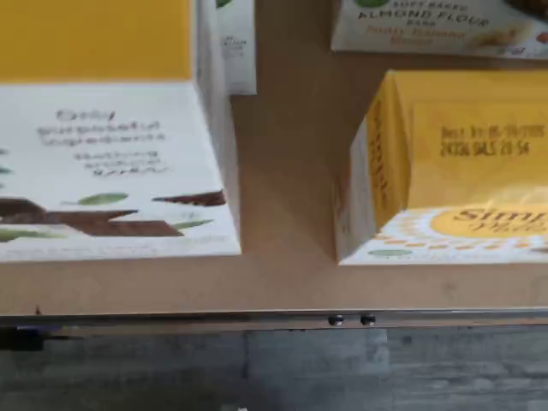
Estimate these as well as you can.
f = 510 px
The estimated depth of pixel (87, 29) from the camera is 88 millimeters.
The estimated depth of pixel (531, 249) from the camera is 233 millimeters.
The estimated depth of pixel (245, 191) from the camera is 291 millimeters.
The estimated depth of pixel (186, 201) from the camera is 162 millimeters.
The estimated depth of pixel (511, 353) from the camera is 992 millimeters.
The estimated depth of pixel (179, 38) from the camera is 89 millimeters.
